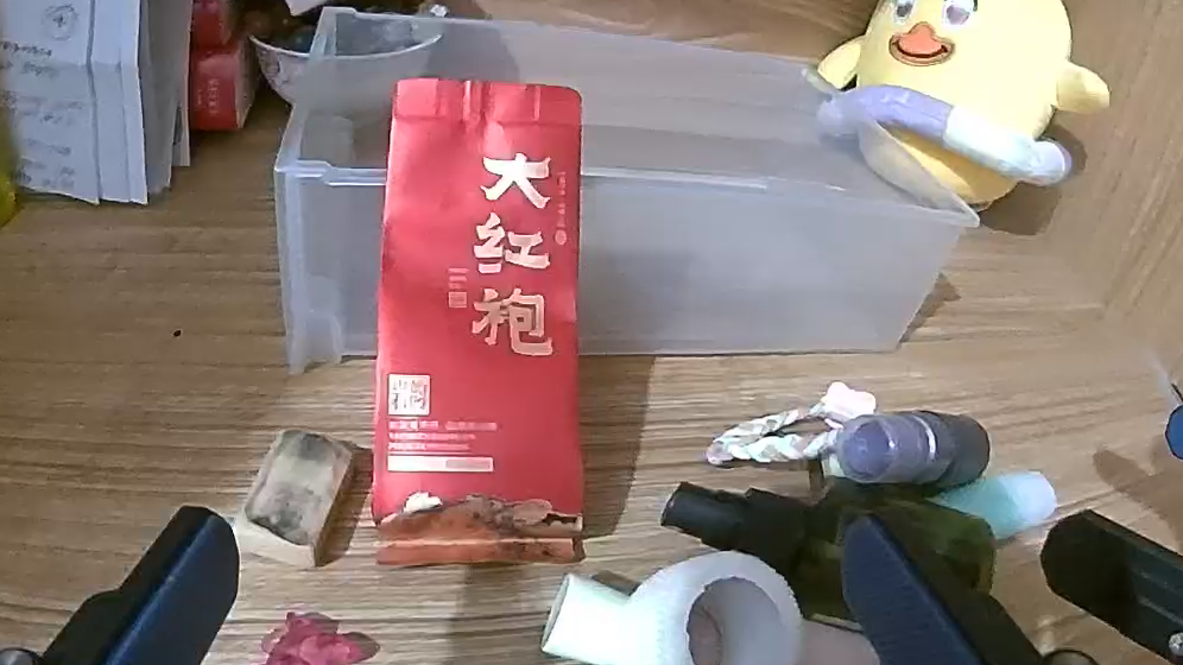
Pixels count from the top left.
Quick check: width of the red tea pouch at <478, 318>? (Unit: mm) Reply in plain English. The red tea pouch at <478, 318> has a width of 53 mm.
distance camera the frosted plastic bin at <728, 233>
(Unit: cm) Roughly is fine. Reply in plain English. The z-distance from the camera to the frosted plastic bin at <728, 233> is 24 cm.
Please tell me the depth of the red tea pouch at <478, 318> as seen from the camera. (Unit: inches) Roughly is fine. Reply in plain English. Along the camera's viewing axis, the red tea pouch at <478, 318> is 8 in out.
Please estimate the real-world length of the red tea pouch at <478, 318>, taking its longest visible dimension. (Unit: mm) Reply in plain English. Taking its longest dimension, the red tea pouch at <478, 318> measures about 134 mm.
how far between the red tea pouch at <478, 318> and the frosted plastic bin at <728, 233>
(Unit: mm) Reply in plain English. The Euclidean distance from the red tea pouch at <478, 318> to the frosted plastic bin at <728, 233> measures 94 mm.
